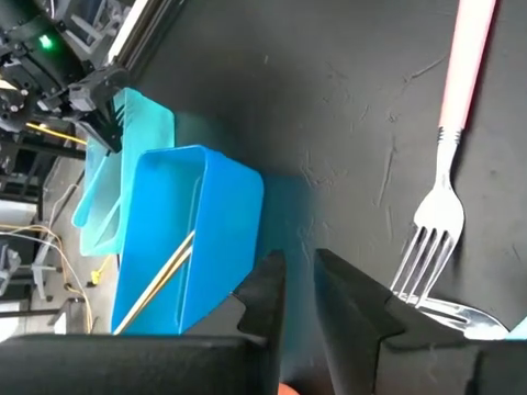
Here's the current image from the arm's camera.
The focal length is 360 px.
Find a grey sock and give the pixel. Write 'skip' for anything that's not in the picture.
skip

